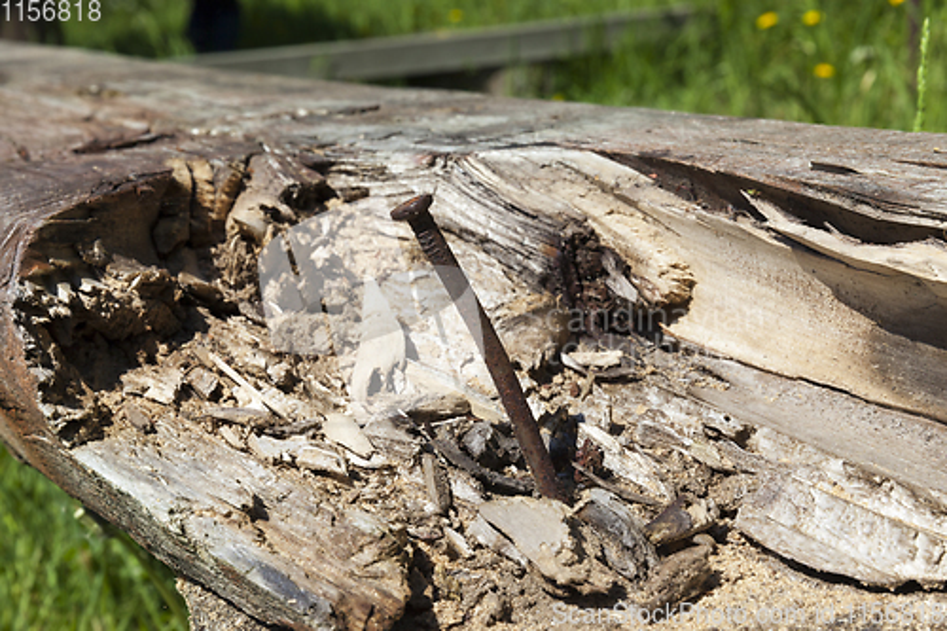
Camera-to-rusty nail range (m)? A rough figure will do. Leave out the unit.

0.31

